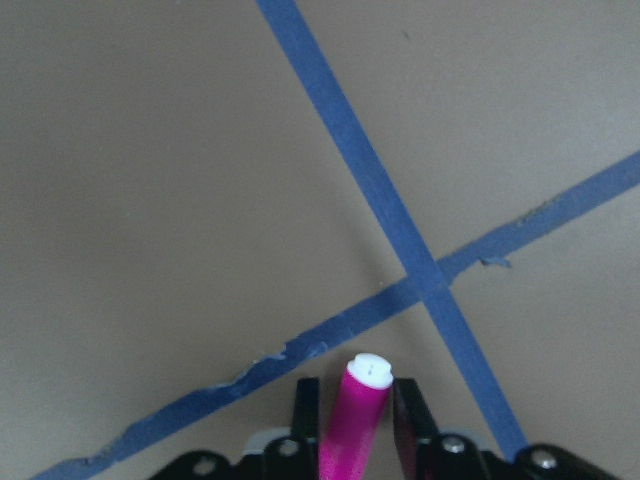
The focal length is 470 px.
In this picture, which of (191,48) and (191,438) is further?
(191,438)

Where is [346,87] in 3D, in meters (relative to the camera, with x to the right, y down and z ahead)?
(0.007, -0.047, 0.142)

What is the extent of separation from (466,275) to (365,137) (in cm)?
5.6

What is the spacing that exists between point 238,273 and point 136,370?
4.7 cm

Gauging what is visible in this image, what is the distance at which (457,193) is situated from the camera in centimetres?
14.9

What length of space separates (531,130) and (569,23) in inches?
1.32

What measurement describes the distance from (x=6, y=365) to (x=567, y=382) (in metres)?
0.189

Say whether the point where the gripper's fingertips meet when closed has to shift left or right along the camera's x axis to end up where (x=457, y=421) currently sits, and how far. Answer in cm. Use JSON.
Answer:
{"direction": "right", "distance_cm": 3.5}

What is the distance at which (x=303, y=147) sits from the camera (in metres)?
0.144

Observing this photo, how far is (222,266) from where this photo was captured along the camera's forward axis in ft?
0.489

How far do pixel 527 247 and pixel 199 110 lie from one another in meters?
0.113

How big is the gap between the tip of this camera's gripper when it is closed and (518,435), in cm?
5.9

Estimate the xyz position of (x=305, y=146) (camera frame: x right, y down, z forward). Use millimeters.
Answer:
(-5, -29, 144)

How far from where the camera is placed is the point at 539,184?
0.490 feet

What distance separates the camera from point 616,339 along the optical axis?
0.522 feet

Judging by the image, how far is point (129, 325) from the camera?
151 mm

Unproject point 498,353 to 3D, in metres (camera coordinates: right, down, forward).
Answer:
(0.060, 0.039, 0.158)

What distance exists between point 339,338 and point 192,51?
10.1 centimetres

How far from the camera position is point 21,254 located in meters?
0.146

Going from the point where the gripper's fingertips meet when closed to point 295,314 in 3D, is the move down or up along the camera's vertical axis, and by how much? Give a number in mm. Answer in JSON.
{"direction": "up", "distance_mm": 33}

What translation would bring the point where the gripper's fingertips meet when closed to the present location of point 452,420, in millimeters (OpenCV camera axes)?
(33, 5, 1)

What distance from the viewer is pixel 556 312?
0.157 meters

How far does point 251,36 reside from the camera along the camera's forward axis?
138 mm
